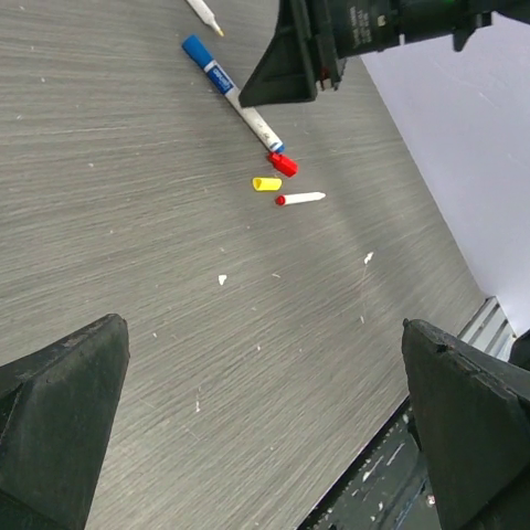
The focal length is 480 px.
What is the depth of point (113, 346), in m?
0.134
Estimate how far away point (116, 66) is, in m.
0.394
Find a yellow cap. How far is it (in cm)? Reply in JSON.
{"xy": [263, 182], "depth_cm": 46.2}
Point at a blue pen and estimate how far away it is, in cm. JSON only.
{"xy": [194, 49], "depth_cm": 46.3}
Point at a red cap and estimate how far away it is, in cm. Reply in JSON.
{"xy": [286, 166], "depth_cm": 49.7}
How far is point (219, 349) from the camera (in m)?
0.360
